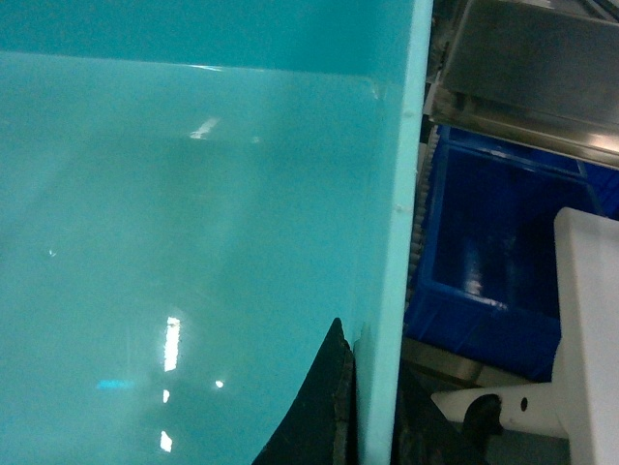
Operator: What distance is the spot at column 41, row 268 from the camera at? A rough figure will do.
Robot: That's 18 centimetres.
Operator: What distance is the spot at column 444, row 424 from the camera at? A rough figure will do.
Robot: That's 7 centimetres.
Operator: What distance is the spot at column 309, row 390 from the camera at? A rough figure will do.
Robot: That's 7 centimetres.
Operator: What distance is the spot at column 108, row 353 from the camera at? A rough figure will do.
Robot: That's 16 centimetres.
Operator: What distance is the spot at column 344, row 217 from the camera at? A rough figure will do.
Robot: That's 17 centimetres.
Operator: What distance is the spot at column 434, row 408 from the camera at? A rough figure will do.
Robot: That's 7 centimetres.
